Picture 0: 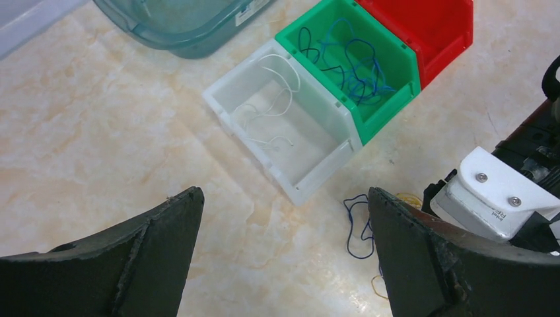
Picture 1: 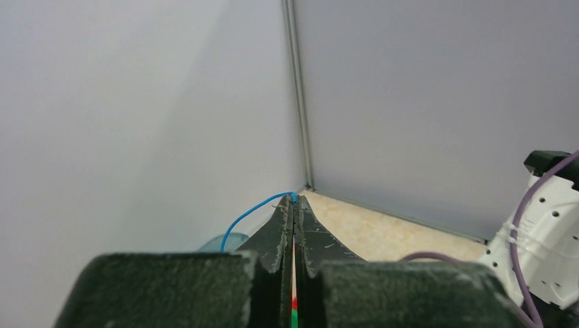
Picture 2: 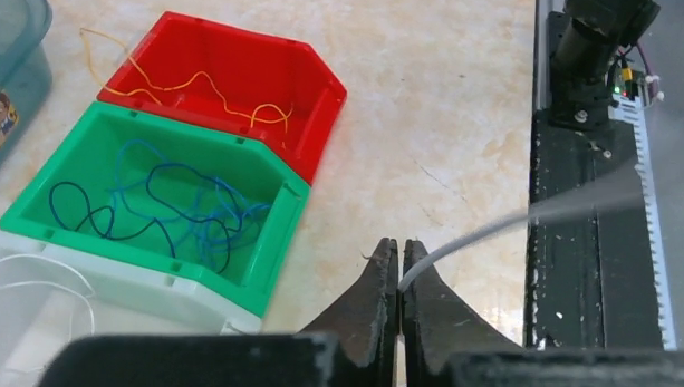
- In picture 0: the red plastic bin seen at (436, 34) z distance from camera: 17.3 inches
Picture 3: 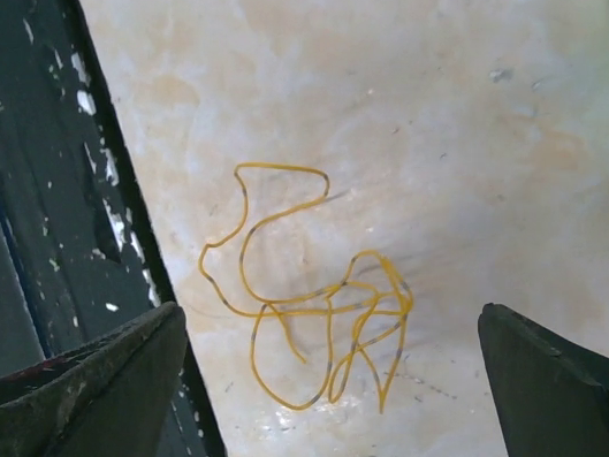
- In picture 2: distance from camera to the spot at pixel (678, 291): 16.2 inches
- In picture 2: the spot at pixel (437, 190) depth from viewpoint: 18.4 inches
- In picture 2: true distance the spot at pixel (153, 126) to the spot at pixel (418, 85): 11.1 inches
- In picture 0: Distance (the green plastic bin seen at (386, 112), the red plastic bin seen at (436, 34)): 6.8 inches
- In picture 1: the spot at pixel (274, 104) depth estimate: 39.1 inches
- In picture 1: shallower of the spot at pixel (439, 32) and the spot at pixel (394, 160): the spot at pixel (439, 32)
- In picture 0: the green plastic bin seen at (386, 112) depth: 15.1 inches
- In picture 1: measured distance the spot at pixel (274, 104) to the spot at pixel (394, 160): 17.3 inches
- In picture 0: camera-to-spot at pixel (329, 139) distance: 16.3 inches
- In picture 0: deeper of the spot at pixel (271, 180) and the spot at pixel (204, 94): the spot at pixel (271, 180)
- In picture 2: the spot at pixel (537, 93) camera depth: 21.4 inches
